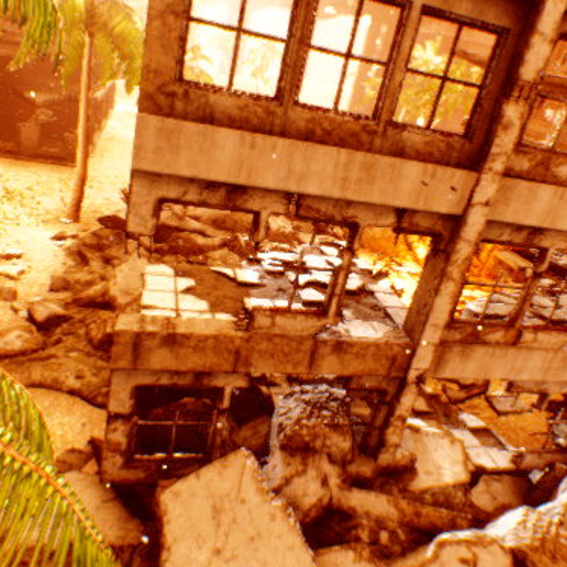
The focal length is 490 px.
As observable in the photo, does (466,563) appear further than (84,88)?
No

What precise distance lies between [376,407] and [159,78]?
260 inches

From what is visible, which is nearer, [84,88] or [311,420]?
[311,420]

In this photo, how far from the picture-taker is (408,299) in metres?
17.9

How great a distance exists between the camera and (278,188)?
21.1ft

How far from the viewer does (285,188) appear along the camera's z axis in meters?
6.44

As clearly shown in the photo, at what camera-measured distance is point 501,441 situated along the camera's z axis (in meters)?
11.4

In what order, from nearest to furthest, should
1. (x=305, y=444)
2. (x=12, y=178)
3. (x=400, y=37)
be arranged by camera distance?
(x=400, y=37)
(x=305, y=444)
(x=12, y=178)

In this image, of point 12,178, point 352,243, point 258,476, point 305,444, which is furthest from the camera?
point 12,178

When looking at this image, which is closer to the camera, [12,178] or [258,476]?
[258,476]

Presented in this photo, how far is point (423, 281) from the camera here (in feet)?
26.7

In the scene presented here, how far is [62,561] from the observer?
10.7ft

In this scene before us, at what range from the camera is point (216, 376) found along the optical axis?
781 centimetres

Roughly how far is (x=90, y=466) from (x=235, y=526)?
13.3 feet

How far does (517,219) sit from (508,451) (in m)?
6.04

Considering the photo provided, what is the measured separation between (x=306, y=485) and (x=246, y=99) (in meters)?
6.39

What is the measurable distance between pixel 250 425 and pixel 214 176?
21.1ft

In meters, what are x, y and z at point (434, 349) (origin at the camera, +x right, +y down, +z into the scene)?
(2.56, 1.08, 8.36)

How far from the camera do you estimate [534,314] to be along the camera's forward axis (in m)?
10.8

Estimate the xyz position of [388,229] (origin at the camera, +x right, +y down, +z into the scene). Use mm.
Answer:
(4857, -2568, 22216)

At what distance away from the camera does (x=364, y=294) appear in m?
9.87

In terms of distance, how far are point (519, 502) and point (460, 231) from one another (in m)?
6.60

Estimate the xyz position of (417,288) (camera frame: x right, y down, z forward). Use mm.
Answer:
(2287, 54, 8312)
